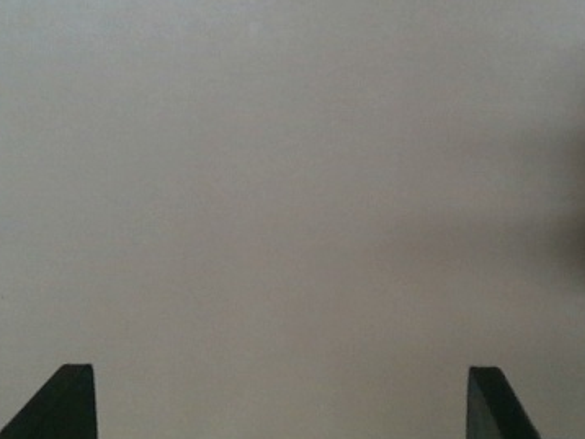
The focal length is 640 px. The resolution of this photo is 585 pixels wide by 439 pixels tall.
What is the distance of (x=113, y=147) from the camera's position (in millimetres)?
619

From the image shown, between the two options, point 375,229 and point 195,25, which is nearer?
point 195,25

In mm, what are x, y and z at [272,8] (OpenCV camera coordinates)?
(-19, -195, 573)

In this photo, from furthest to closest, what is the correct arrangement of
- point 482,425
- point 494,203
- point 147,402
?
point 147,402
point 494,203
point 482,425

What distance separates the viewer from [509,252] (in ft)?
2.019

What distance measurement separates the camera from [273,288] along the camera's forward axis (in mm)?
644

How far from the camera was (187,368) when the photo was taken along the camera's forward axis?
0.674m

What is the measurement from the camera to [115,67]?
59.8 cm

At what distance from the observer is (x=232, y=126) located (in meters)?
0.604

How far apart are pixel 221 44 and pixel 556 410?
0.498 m

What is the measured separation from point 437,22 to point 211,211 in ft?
0.921

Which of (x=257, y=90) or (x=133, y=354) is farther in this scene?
(x=133, y=354)

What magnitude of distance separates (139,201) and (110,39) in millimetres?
158

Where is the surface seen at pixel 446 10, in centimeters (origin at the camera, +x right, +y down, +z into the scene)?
(14.2, -19.2, 56.1)

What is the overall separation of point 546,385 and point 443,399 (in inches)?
4.14

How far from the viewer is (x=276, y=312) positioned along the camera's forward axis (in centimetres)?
65.0

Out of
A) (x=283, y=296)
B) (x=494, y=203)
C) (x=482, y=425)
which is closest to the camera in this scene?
(x=482, y=425)

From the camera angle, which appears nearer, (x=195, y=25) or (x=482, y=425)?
(x=482, y=425)

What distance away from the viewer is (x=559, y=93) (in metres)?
0.572

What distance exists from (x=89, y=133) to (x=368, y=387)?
1.243 ft

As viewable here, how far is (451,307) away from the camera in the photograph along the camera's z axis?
635 millimetres

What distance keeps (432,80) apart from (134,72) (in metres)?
0.281

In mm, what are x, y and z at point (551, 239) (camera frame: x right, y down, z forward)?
(252, 19, 609)
